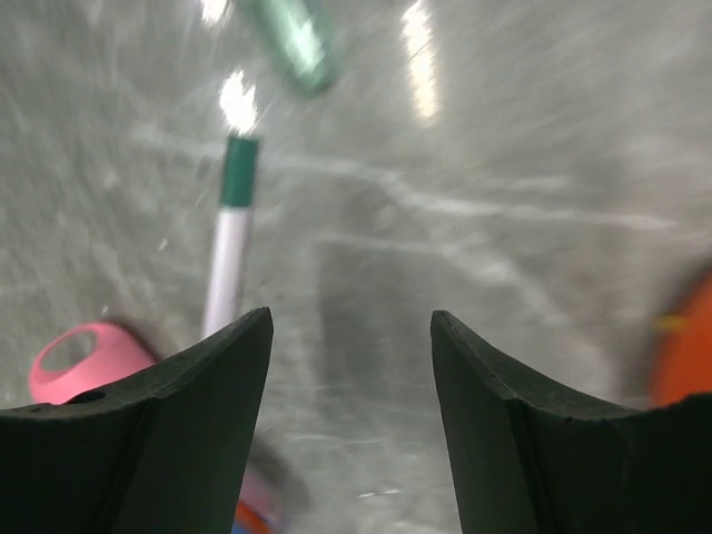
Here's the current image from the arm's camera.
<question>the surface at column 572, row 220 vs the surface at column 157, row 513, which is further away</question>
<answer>the surface at column 572, row 220</answer>
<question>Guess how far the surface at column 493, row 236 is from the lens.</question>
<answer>19.0 cm</answer>
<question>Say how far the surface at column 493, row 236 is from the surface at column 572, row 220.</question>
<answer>3.4 cm</answer>
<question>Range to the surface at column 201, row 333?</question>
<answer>20.6 cm</answer>
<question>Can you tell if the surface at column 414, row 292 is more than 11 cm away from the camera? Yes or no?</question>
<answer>yes</answer>
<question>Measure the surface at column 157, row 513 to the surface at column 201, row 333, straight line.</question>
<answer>13.8 cm</answer>
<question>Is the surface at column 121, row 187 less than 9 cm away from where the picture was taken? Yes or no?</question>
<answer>no</answer>
